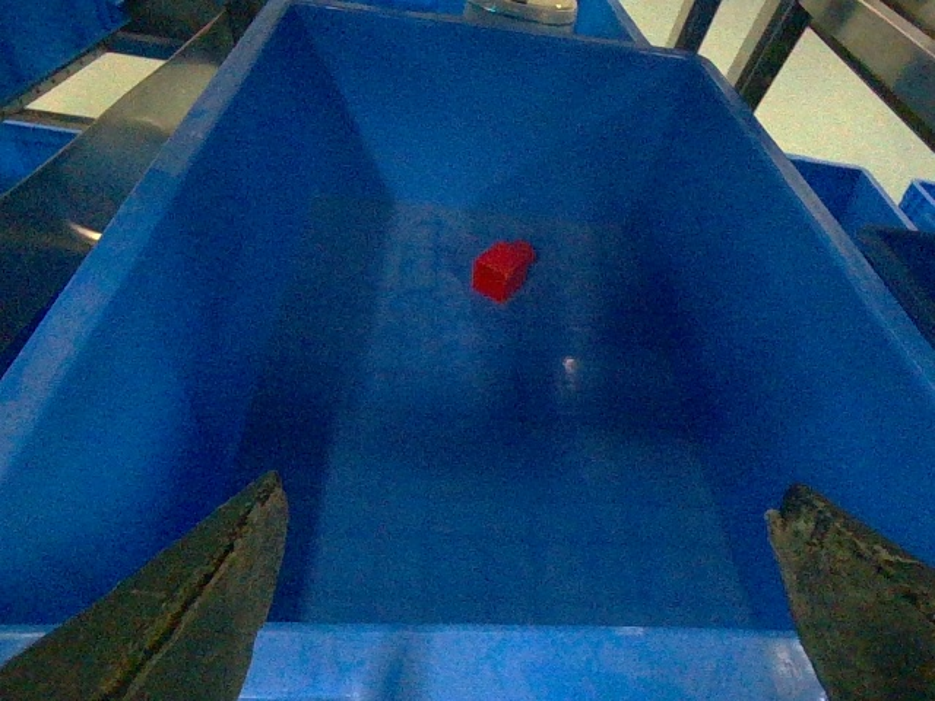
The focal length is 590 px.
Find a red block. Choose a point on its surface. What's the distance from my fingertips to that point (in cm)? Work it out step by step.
Where the fingertips would meet: at (528, 495), depth ~ 10.1 cm
Red block: at (504, 269), depth ~ 48.0 cm
Forward = object depth - fingertip depth = 48.0 - 10.1 = 37.9 cm
Right of the fingertips ~ 1.4 cm
Down from the fingertips ~ -10.0 cm
Straight-line distance = sqrt(forward**2 + right**2 + down**2) = sqrt(37.9**2 + 1.4**2 + (-10.0)**2) = 39.2 cm
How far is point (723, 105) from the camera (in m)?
0.43
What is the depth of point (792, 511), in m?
0.10
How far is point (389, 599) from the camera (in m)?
0.32
